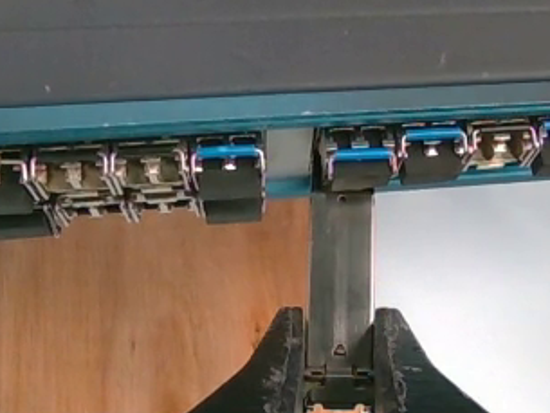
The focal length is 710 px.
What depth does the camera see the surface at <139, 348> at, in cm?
41.0 cm.

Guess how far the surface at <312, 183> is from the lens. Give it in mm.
148 mm.

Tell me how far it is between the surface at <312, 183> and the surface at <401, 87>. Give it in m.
0.028 m.

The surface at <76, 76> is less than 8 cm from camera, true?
No.

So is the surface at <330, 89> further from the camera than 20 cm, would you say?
No.

